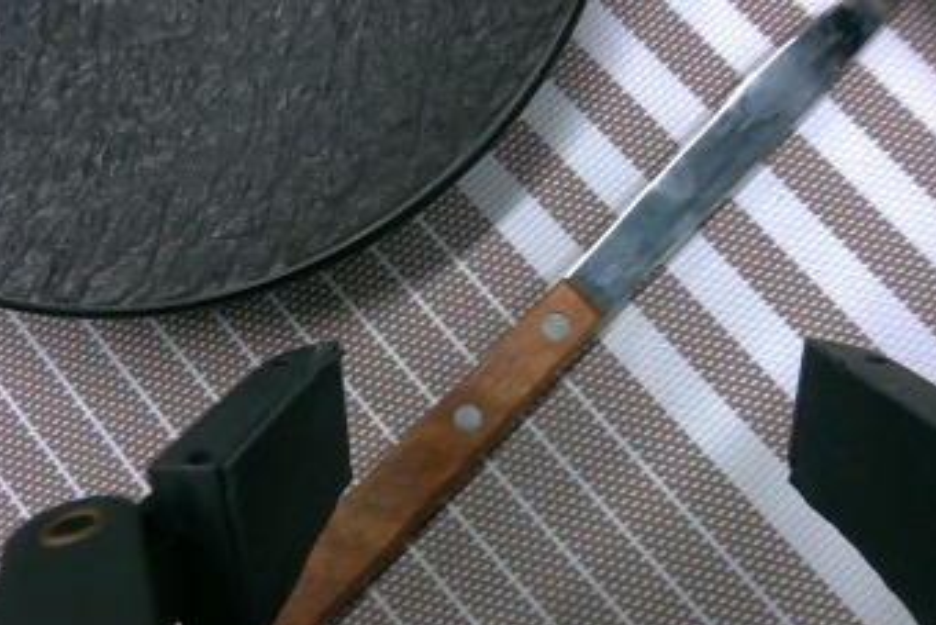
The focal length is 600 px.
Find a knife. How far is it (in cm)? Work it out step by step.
Pixel: (395, 499)
Endpoints: (552, 290), (596, 331)
Span in the image = √((596 − 552)² + (331 − 290)²) = 60 px
True span ≈ 1.4 cm
Depth = focal length × true span ÷ span in the image = 600 × 1.4 ÷ 60 = 14.0 cm
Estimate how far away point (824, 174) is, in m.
0.146
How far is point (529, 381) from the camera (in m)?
0.136
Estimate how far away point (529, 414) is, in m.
0.144
